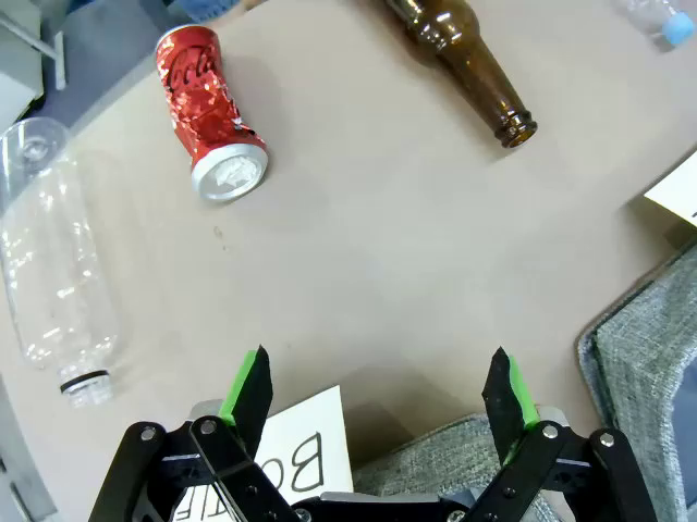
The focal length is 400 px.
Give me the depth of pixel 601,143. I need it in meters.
0.225 m

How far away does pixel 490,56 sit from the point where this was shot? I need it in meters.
0.209 m

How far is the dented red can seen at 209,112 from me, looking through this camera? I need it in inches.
8.9 in

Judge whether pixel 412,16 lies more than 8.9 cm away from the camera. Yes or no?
yes

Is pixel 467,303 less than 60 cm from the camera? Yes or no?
yes

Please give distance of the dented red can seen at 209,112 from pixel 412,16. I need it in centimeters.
14.2 cm

